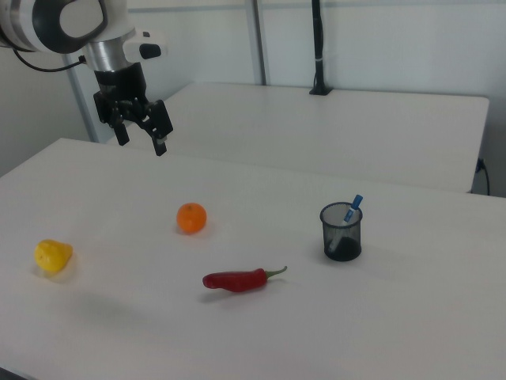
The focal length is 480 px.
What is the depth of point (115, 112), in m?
0.834
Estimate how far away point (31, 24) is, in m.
0.615
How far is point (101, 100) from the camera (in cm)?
84.7
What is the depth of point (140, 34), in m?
0.757
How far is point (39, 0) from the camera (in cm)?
60.8
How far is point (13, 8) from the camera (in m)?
0.625
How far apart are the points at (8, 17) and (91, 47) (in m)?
0.121
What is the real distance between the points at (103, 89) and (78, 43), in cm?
12.9
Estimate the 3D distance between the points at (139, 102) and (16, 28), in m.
0.216
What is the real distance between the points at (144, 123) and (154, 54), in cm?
12.0
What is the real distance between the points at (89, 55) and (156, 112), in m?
0.132
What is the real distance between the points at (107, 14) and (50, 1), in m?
0.097
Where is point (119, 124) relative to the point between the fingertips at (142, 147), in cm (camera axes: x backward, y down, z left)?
0.2, -4.2, 4.2
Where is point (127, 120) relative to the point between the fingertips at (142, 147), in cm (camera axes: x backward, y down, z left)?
4.3, -4.3, 1.6
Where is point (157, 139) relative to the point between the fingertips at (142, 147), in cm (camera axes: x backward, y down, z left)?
5.0, -0.9, -3.8
